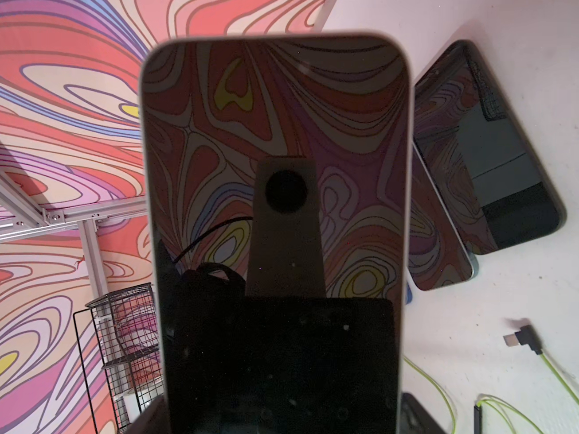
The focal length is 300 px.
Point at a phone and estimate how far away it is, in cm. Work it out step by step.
Position in the image: (498, 196)
Endpoints: (431, 67), (521, 242)
Apparent span = √((521 − 431)² + (242 − 67)²) = 197 px
Actual span ≈ 15.1 cm
Depth = focal length × actual span ÷ apparent span = 300 × 15.1 ÷ 197 = 23.0 cm
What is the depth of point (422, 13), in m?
0.257
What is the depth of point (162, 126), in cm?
8.2
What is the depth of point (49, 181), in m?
0.554
